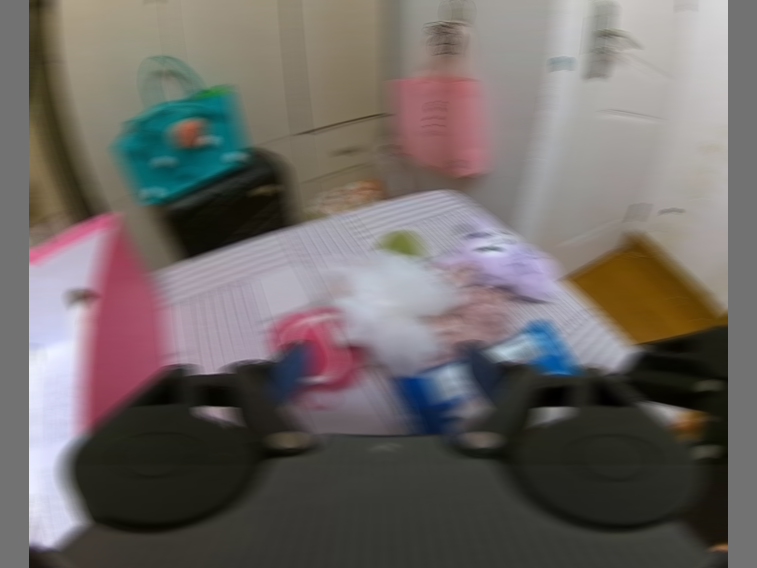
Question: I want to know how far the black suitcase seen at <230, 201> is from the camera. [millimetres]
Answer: 722 millimeters

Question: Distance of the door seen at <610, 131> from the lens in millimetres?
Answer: 716 millimeters

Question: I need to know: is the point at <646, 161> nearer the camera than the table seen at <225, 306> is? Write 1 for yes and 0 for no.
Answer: 0

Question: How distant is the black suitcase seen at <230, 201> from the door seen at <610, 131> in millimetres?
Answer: 1063 millimeters

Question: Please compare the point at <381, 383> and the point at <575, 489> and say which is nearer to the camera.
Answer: The point at <575, 489>

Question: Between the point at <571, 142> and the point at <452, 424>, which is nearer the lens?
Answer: The point at <452, 424>

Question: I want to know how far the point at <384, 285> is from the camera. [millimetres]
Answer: 193 millimeters

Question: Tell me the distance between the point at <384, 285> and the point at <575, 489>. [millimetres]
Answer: 161 millimeters

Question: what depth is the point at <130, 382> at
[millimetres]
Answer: 136 millimeters

